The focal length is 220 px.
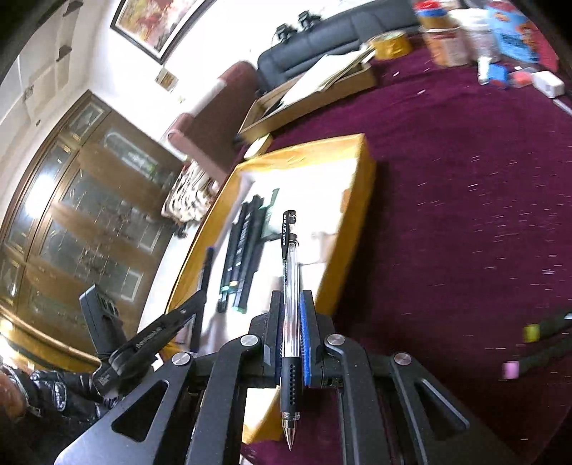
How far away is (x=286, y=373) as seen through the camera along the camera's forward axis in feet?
0.272

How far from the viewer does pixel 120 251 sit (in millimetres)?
2372

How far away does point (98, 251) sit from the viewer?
210.9 centimetres

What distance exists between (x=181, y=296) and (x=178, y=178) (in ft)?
8.690

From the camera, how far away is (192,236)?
7.805 feet

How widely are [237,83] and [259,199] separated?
1.583 metres

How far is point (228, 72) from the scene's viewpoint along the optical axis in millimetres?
1308

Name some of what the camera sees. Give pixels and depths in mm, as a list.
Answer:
- black grip (291,381): 80 mm

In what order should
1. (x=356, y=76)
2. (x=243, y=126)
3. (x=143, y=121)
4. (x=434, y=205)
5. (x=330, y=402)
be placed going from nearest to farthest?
(x=330, y=402)
(x=434, y=205)
(x=356, y=76)
(x=243, y=126)
(x=143, y=121)

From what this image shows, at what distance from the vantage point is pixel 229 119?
1335 millimetres

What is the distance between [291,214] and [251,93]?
68.26 inches

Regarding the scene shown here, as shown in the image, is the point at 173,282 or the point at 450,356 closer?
the point at 450,356

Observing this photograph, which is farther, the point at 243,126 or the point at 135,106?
the point at 135,106

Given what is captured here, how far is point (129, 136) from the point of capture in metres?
2.371

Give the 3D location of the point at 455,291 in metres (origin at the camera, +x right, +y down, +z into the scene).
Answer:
(0.127, 0.037, 0.127)

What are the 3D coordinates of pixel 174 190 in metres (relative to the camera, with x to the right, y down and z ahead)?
(-1.340, -0.616, 2.325)

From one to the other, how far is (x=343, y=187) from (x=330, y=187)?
0.66 inches

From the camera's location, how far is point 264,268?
25.0 centimetres
